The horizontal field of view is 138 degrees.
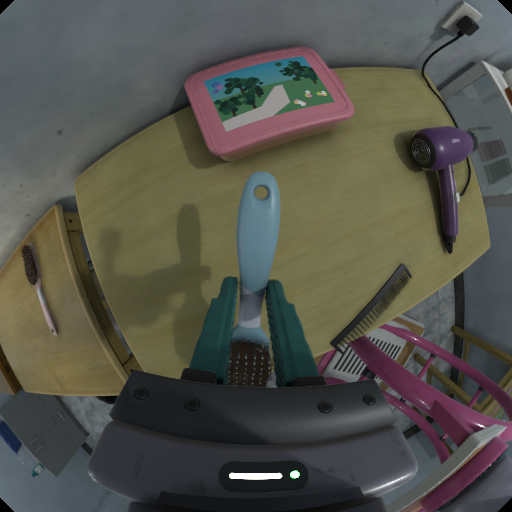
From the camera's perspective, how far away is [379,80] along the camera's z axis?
0.253m

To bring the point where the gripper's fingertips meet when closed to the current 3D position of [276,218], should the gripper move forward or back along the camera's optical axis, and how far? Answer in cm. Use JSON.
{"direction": "back", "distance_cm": 2.8}

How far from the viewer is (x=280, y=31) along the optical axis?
6.52 inches

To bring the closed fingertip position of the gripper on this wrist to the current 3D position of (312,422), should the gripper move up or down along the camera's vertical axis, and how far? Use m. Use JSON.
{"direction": "down", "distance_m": 0.019}

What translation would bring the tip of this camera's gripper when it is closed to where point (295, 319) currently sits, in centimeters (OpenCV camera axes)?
(2.5, 0.9, -5.6)

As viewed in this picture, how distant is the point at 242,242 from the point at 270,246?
19 mm

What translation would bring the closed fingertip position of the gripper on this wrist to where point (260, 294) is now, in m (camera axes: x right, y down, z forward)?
(0.007, 0.003, -0.012)

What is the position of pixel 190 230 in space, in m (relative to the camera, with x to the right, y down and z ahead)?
(-0.091, -0.036, 0.285)

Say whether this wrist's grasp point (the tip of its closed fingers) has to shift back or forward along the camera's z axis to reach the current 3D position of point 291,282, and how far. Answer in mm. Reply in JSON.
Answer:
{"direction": "forward", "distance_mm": 124}

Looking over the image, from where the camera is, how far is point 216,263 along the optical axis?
0.289m

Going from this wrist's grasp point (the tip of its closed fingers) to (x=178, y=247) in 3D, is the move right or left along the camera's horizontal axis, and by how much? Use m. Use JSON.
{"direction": "left", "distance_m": 0.107}

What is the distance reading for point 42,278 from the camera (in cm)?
31.6

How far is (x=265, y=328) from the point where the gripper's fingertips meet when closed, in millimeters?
155

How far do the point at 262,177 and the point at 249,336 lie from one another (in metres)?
0.125

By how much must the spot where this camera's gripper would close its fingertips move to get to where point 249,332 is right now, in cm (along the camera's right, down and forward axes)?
(-0.2, 3.7, -0.1)

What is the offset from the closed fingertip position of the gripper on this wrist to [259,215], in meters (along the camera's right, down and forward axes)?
(0.006, -0.051, -0.030)

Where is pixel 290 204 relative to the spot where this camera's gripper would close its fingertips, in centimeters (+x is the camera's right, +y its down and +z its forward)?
(5.0, -9.5, 11.4)

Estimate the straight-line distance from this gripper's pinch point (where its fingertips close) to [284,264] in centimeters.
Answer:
12.9

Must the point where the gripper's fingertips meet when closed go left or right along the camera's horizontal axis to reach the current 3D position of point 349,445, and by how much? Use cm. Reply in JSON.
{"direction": "right", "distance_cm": 2.6}

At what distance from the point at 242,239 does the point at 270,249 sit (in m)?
0.020
